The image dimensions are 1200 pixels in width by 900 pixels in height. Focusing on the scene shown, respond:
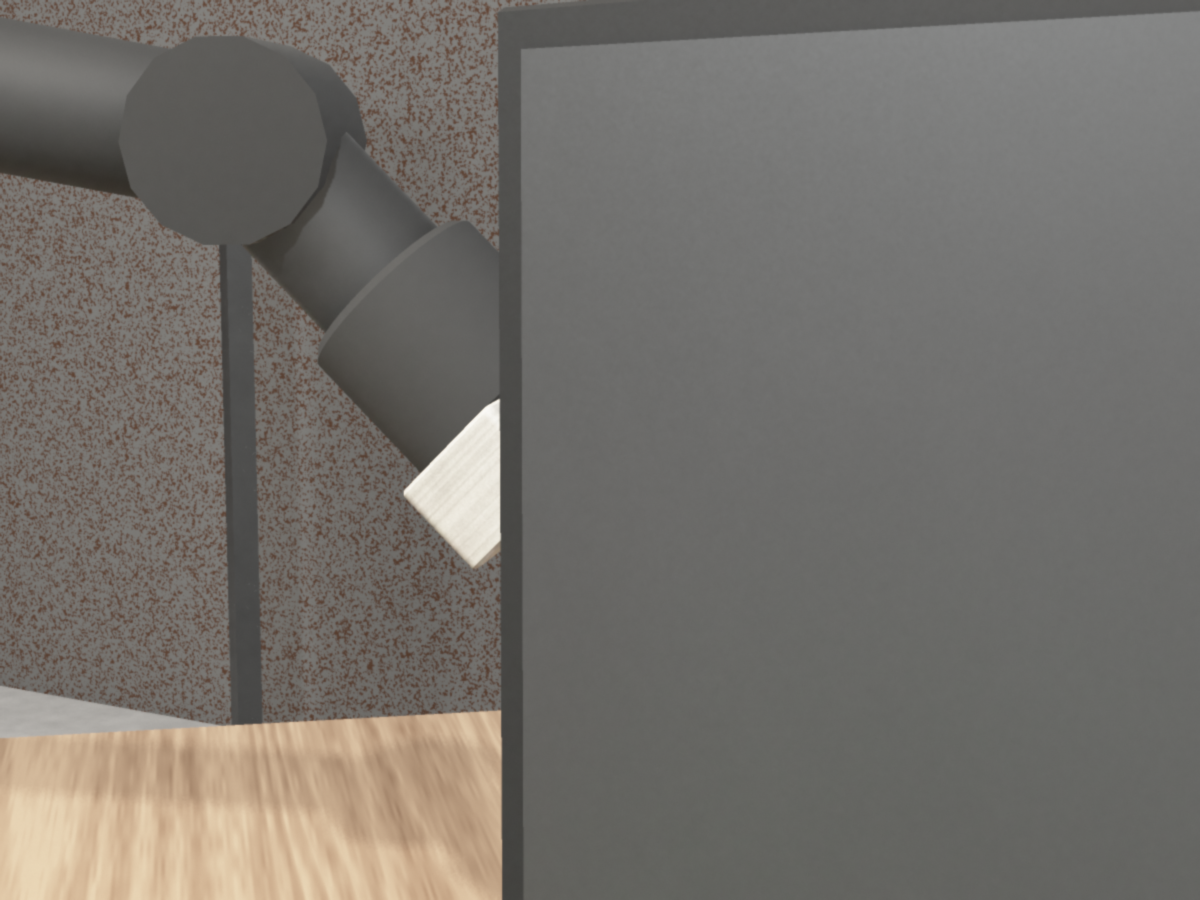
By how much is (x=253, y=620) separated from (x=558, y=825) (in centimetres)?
239.7

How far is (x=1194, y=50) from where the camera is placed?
29.3cm

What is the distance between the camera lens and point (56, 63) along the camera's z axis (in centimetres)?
66.6

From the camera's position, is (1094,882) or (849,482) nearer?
(1094,882)

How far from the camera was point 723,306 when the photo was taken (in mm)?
380

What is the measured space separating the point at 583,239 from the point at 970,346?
0.345 ft

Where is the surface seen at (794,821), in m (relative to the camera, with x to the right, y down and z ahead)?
(0.036, 0.069, 0.377)

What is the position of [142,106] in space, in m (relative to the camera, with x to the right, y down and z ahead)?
(-0.149, -0.112, 0.656)

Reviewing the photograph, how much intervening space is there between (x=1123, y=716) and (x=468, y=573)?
3183 millimetres

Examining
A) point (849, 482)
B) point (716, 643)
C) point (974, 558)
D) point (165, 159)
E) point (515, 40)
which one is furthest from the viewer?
point (165, 159)

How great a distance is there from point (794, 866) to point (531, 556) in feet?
0.311

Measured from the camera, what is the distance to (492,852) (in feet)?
3.602

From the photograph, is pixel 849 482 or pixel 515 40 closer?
pixel 849 482

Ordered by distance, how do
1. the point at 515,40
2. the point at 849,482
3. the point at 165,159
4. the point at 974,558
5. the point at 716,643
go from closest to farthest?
the point at 974,558
the point at 849,482
the point at 716,643
the point at 515,40
the point at 165,159

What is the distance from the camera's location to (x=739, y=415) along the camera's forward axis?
37.9cm

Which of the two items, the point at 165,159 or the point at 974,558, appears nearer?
the point at 974,558

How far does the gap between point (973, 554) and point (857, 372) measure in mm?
39

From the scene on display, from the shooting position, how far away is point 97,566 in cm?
389.6

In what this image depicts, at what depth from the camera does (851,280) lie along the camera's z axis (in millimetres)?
352

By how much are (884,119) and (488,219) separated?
304.8 cm

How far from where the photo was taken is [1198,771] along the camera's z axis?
304 mm

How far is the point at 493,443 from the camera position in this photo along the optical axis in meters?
0.622

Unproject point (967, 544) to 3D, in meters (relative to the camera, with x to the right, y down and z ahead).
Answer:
(0.061, 0.016, 0.337)
